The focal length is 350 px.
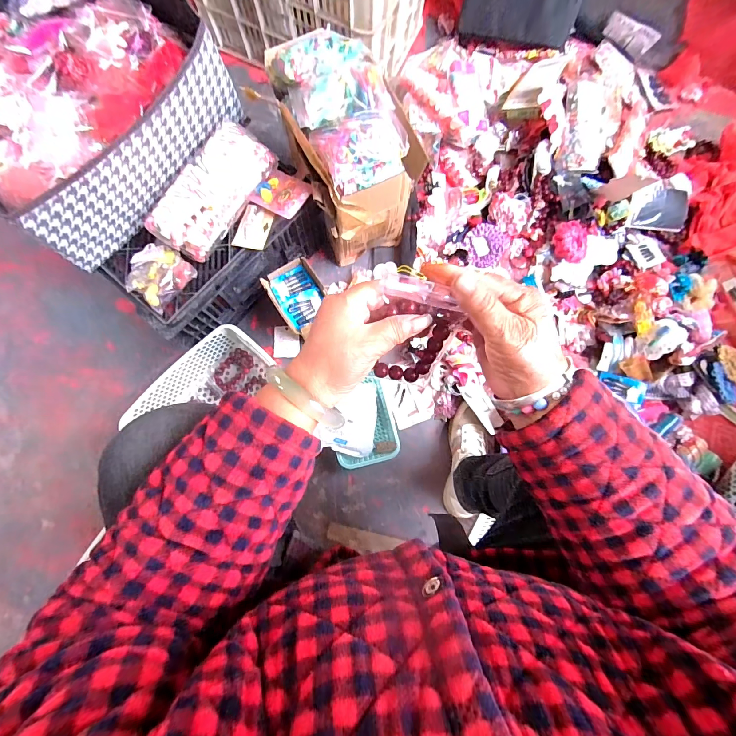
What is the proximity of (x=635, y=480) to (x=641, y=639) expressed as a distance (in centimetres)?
9.2

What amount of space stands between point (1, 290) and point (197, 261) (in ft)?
1.753

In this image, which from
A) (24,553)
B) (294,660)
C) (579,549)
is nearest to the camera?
(294,660)

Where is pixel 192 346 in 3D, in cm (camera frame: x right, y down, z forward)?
(-34.7, -4.3, 69.5)

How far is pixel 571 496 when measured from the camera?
0.839 feet

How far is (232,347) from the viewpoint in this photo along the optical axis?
2.505 ft

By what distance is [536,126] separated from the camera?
86.6 centimetres

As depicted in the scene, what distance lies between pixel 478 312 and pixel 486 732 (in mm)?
215

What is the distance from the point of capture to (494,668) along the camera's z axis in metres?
0.177

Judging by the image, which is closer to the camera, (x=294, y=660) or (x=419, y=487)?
(x=294, y=660)

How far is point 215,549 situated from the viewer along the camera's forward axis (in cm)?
23.9

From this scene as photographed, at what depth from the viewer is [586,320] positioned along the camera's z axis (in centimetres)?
80.9

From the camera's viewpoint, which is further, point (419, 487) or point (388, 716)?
point (419, 487)

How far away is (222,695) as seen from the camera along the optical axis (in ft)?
0.531

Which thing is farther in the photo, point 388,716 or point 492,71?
point 492,71

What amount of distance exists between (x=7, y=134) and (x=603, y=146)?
1.111 meters

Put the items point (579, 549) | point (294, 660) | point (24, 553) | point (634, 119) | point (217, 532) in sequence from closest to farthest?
1. point (294, 660)
2. point (217, 532)
3. point (579, 549)
4. point (24, 553)
5. point (634, 119)

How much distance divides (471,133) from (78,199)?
0.778 m

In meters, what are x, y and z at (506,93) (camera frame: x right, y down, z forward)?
(0.336, -0.664, 0.852)

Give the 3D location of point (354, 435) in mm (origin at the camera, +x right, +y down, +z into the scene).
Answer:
(-27, 136, 710)

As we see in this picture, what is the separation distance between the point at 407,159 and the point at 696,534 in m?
0.621

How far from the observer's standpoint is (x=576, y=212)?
0.816 m

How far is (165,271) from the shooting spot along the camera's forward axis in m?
0.588
